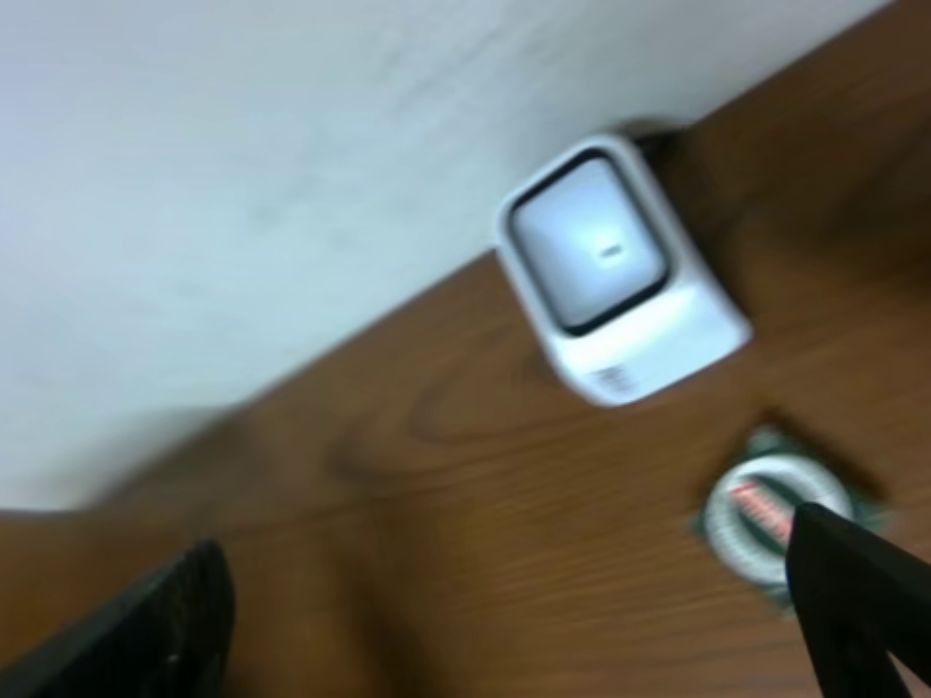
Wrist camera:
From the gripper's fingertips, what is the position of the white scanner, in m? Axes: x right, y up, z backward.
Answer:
0.071, 0.049, -0.212
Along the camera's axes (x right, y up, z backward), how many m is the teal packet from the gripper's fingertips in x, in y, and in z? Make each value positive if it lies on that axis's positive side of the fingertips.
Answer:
0.144, -0.028, -0.215
